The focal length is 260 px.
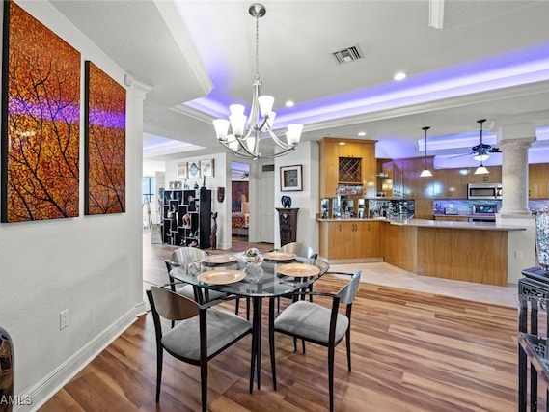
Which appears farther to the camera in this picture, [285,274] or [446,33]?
[446,33]

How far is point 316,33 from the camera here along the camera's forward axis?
2.31 m

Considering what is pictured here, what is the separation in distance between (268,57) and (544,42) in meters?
2.67

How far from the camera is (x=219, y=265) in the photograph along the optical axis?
222cm

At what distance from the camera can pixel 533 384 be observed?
1.18 metres

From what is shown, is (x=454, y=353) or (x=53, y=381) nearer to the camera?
(x=53, y=381)

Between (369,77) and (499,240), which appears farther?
(499,240)

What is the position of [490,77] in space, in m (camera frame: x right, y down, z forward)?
(2.65, -1.57, 3.14)

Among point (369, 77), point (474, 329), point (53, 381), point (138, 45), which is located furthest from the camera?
point (369, 77)

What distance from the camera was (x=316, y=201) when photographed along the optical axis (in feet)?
17.7

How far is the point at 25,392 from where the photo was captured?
152 centimetres

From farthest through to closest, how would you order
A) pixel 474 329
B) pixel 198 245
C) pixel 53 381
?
pixel 198 245, pixel 474 329, pixel 53 381

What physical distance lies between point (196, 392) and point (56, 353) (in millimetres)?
989

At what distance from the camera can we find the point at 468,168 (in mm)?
7259

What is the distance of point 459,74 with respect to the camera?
3130 mm

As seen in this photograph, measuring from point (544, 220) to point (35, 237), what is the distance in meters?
2.92

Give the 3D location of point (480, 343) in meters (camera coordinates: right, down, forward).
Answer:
(1.81, 1.22, 2.26)

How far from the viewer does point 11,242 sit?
1.43 meters

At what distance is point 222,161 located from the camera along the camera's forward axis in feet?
22.5

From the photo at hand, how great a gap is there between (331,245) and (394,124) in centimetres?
245

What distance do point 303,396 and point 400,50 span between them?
3.14 metres

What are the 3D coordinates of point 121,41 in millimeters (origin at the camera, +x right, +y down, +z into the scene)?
(-1236, -1328, 2058)

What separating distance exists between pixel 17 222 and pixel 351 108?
419cm
